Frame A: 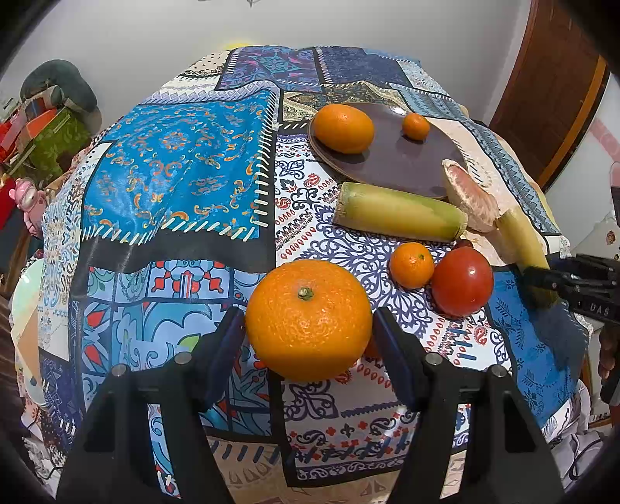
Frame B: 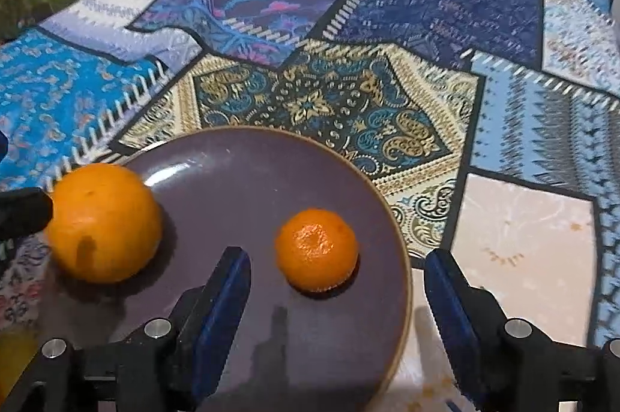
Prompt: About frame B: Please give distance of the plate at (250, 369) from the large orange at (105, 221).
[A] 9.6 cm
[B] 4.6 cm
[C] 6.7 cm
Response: [A] 9.6 cm

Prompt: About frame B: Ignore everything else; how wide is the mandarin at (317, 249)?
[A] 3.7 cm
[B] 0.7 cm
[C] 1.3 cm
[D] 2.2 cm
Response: [A] 3.7 cm

